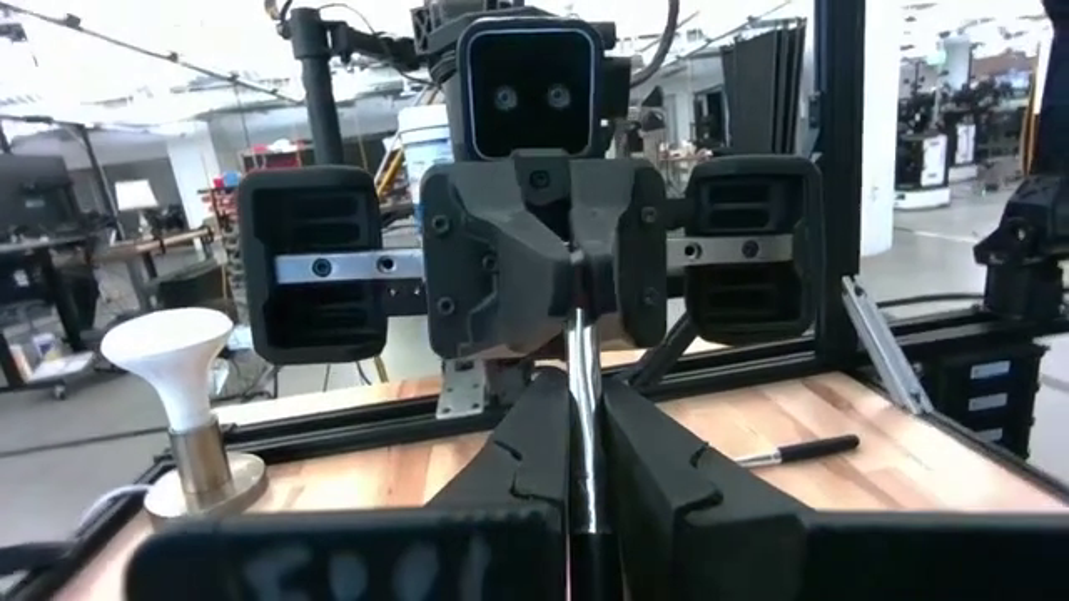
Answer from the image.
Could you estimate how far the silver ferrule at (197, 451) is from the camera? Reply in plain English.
Roughly 0.47 metres.
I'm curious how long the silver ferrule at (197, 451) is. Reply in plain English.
My estimate is 0.06 metres.
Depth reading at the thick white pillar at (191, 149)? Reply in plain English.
I'd estimate 4.12 metres.
